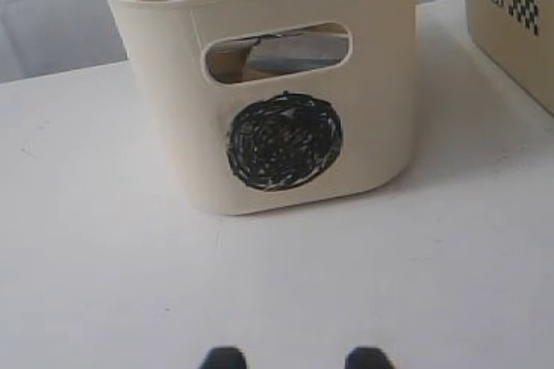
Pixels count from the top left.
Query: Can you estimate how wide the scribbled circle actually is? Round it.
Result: I'd put it at 7 cm.
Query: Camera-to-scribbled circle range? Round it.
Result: Roughly 46 cm.
